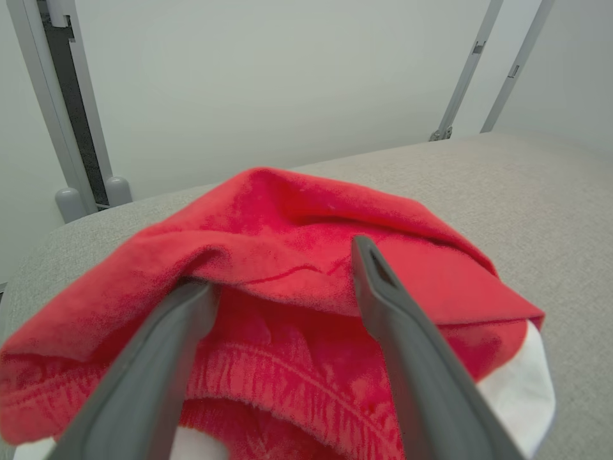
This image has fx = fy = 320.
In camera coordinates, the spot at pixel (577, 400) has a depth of 0.214 m.
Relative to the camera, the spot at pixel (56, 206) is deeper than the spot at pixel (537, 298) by 0.235 m.
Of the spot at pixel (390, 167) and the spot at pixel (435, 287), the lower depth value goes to the spot at pixel (435, 287).
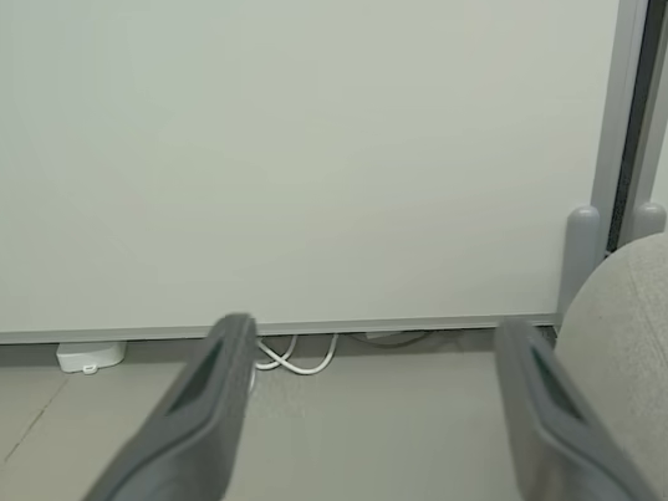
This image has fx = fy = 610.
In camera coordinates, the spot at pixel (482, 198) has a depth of 0.741 m.
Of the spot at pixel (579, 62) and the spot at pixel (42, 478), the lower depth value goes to the spot at pixel (579, 62).
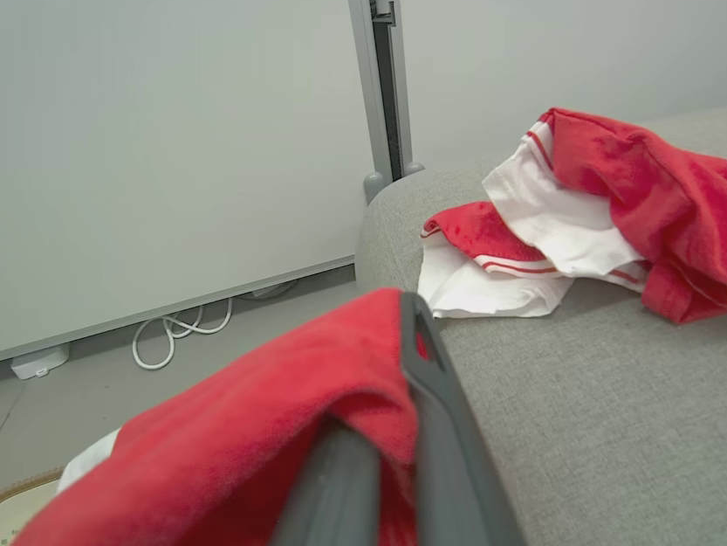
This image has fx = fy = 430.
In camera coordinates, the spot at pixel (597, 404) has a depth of 0.214 m.
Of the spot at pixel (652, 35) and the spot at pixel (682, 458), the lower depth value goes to the spot at pixel (682, 458).
